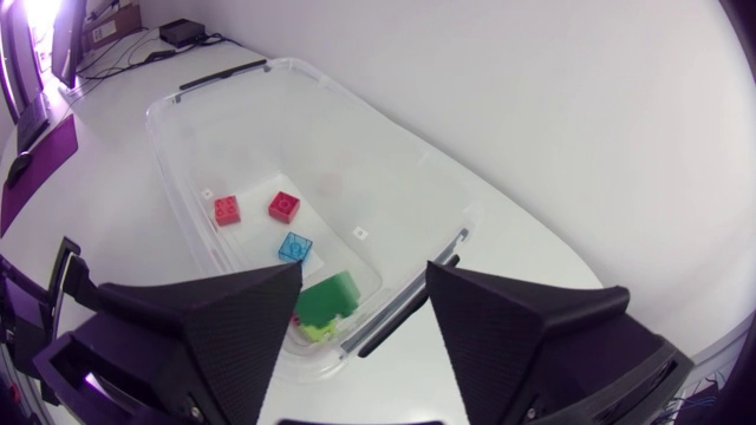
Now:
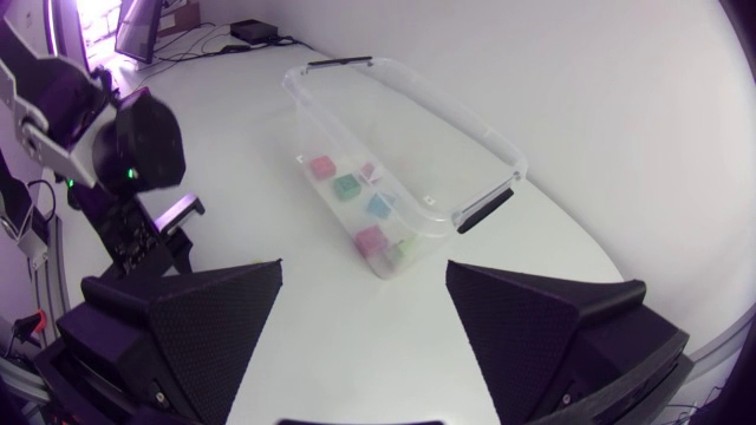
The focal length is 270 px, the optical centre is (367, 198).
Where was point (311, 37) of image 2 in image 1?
[238, 33]
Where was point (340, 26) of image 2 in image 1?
[266, 16]
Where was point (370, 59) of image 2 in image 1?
[265, 63]
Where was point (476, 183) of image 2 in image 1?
[412, 225]
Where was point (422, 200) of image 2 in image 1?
[350, 235]
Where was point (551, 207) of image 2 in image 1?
[518, 214]
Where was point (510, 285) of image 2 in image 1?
on the gripper
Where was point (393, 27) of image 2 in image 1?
[322, 12]
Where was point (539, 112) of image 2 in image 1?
[501, 103]
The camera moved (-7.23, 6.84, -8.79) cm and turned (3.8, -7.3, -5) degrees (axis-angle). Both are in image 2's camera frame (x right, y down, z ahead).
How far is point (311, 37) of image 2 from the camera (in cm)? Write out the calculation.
In image 1: (238, 33)
Lens distortion: too large to triangulate
Depth ≈ 83.0 cm
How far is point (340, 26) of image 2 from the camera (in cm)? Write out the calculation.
In image 1: (266, 16)
Lens distortion: too large to triangulate
Depth ≈ 72.0 cm
